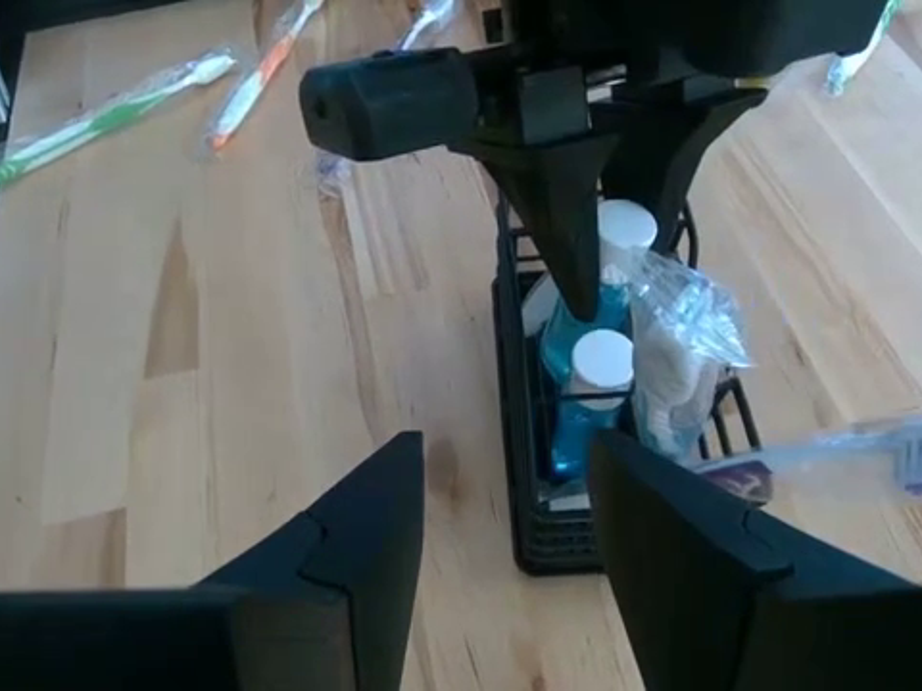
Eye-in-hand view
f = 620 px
which way to nudge the arm for the white cap near (625, 219), left or right Right
Under 6cm from my fingertips to the small blue bottle near (600, 367)? (yes/no) No
How far away along the pointing direction is the white cap near (625, 219) from the gripper fingertips? Roughly is fine. 11cm
In the robot's wrist image, does the tool tip move up or down to aim at the white cap near (625, 219)? Up
